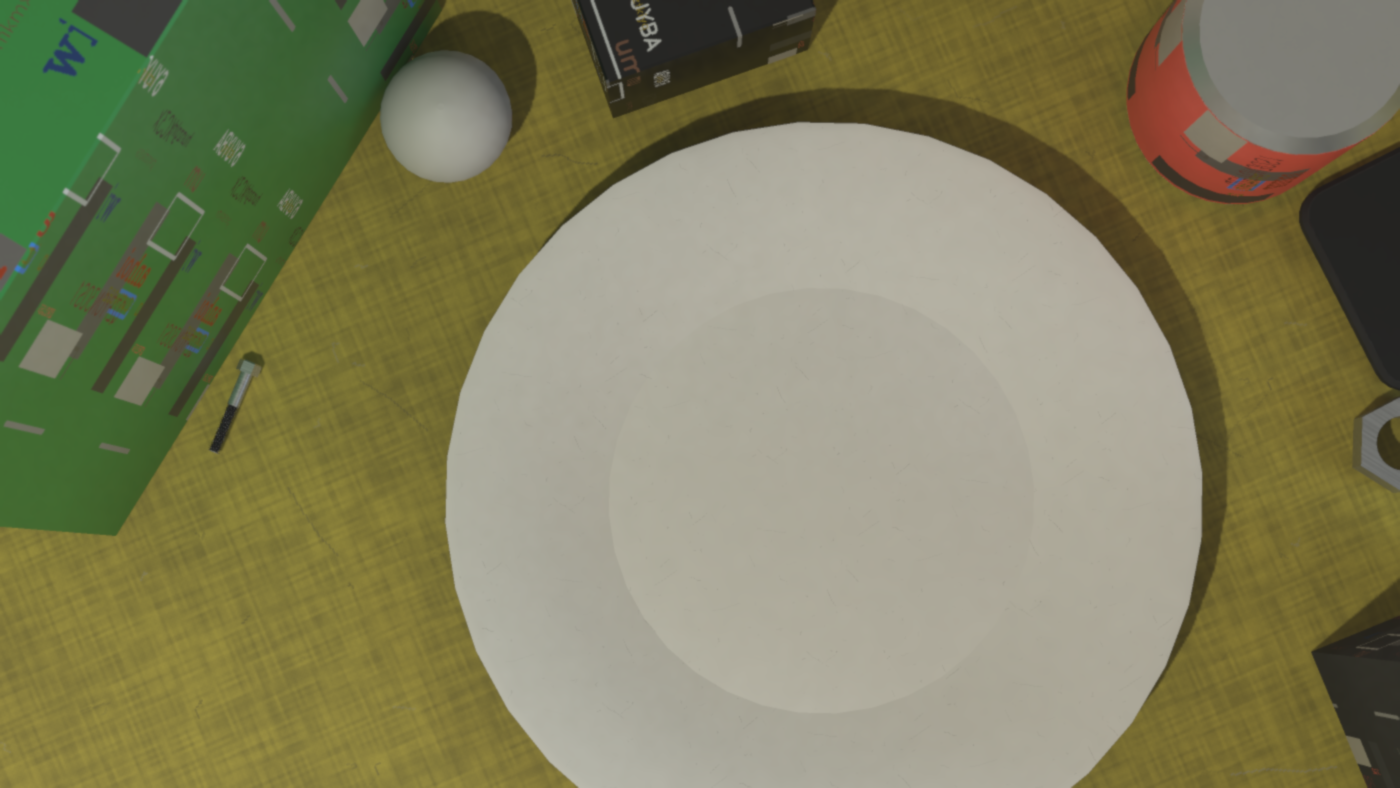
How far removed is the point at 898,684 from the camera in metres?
0.966

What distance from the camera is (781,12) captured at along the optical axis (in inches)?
35.84

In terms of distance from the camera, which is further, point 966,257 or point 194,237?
point 966,257

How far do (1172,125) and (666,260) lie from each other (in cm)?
16.0

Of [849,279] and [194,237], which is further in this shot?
[849,279]

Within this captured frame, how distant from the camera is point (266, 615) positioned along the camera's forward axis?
971mm

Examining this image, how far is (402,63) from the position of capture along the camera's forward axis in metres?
0.969

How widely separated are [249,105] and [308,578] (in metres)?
0.213

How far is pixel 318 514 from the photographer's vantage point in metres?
0.973

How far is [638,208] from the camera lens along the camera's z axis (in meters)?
0.958

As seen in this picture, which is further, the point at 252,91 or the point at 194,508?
the point at 194,508

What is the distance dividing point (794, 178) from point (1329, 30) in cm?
17.8

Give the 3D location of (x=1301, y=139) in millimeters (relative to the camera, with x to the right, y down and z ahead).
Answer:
(163, -69, 857)

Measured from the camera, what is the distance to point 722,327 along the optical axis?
3.189 feet

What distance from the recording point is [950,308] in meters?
0.970

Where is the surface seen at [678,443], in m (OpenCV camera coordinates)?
(-0.007, 0.015, 0.970)

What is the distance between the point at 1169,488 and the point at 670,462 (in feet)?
0.497

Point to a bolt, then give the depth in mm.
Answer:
(235,400), 970 mm
